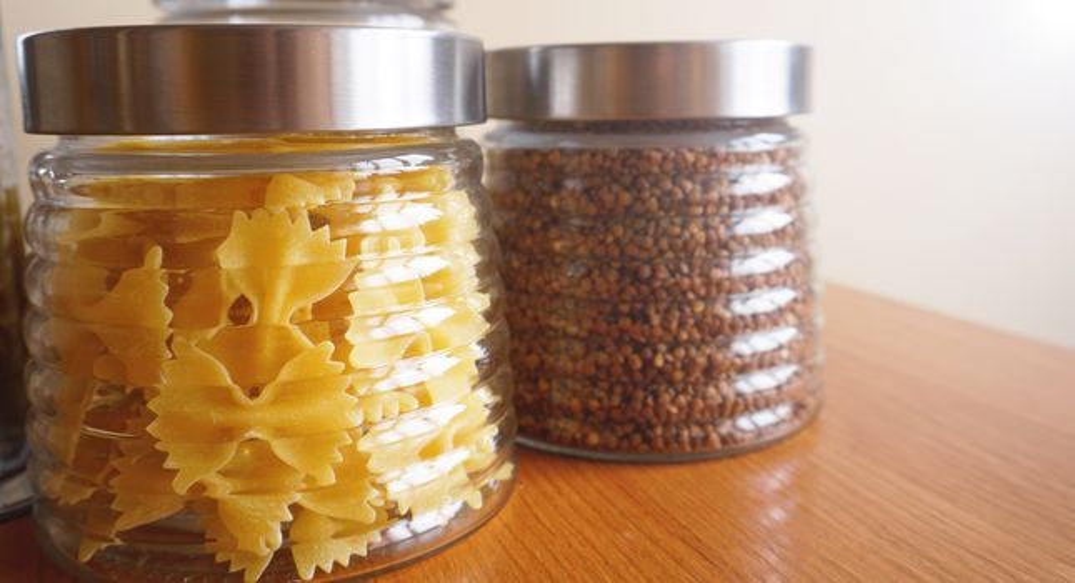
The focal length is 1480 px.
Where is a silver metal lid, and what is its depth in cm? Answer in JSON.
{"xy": [247, 79], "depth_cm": 33.7}
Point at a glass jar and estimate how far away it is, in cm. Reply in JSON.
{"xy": [657, 245], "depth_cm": 41.6}
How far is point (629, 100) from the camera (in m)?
0.409
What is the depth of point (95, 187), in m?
0.355
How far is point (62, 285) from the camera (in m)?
0.362
